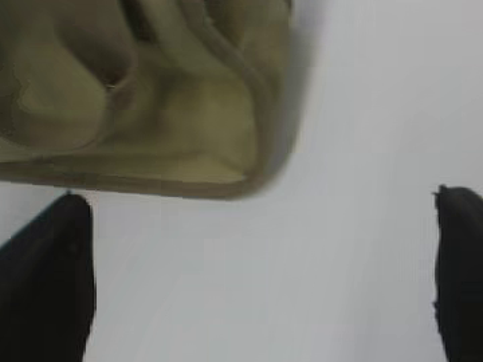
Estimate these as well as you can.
(1) What's the distance between the gripper's fingertips and the bag seen at (82,11)? No need to be exact.
Solution: roughly 225 mm
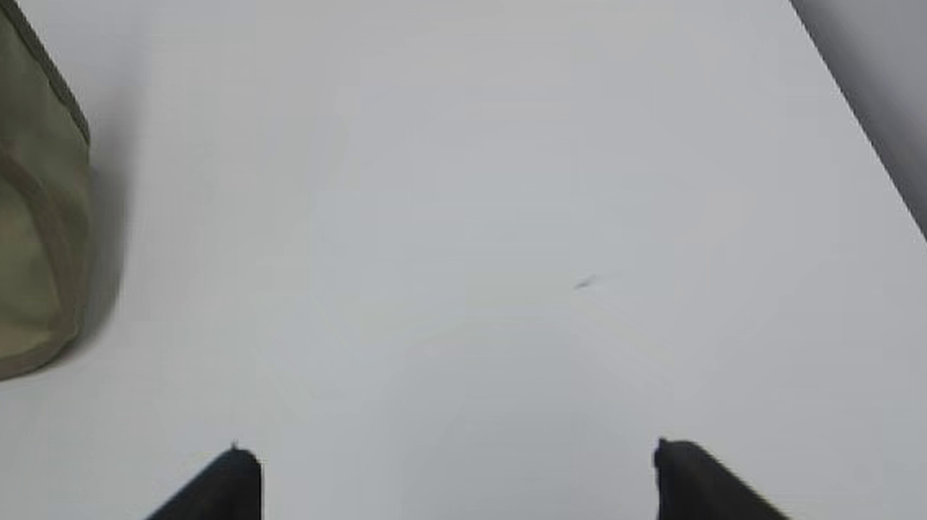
(2) What's the distance between the gripper's fingertips and the bag seen at (8,211)? No need to be exact.
Solution: roughly 316 mm
